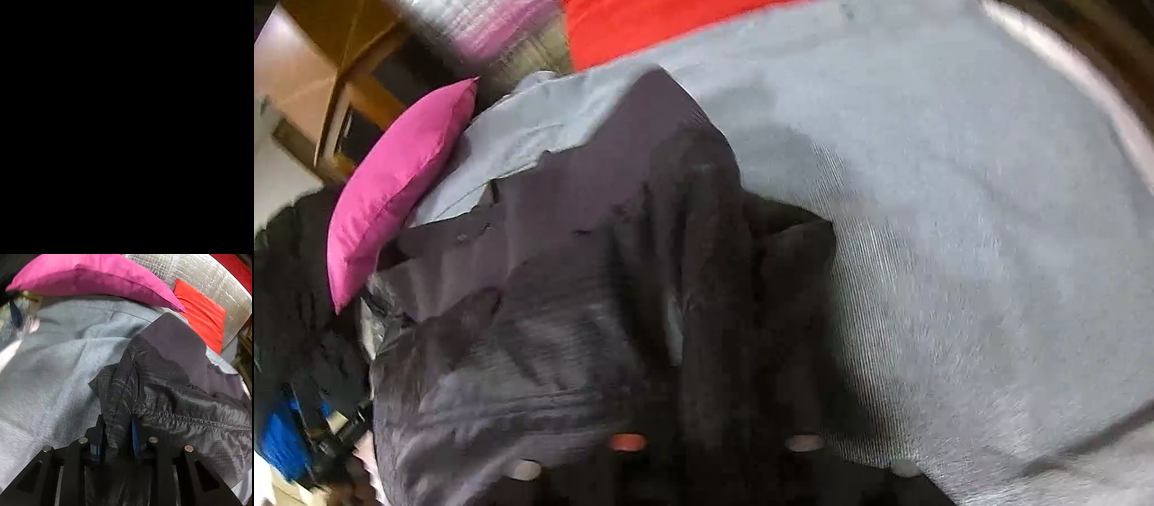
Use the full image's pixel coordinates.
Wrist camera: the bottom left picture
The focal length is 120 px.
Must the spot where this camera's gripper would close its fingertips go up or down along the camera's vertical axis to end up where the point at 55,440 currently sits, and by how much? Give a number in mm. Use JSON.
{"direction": "down", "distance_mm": 27}

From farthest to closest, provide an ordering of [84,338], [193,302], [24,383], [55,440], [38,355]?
[193,302] > [84,338] > [38,355] > [24,383] > [55,440]

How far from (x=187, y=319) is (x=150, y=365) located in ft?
1.671

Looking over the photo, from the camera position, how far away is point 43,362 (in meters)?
0.171

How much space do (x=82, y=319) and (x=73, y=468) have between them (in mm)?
279

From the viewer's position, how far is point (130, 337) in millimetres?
262

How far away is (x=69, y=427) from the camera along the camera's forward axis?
122 mm

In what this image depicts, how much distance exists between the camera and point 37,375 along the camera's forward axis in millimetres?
155

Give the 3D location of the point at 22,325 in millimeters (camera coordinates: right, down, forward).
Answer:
(-254, -143, 188)

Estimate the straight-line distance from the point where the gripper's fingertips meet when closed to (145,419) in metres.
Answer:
0.037

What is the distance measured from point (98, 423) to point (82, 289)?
249 mm

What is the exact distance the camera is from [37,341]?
19.9 cm

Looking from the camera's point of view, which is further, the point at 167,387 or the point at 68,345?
the point at 68,345

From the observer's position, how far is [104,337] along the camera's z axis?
0.770 ft

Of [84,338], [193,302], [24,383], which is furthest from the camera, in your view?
[193,302]

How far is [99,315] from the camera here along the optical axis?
9.62 inches

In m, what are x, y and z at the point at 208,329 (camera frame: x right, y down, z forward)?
(0.465, -0.283, 0.498)

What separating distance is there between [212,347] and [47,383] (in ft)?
2.373

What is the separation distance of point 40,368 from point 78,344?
0.280ft

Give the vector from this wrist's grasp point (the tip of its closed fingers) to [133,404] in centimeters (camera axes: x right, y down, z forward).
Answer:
(1.9, -1.5, 0.5)

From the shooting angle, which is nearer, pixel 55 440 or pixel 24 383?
pixel 55 440

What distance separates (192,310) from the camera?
1.589 feet

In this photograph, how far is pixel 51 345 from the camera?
7.84 inches

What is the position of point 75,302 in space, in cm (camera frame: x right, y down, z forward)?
(-11.5, -18.9, 22.1)

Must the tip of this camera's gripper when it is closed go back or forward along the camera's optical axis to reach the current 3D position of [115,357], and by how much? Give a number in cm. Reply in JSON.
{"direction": "forward", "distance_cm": 8.7}

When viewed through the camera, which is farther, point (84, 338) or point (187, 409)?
point (84, 338)
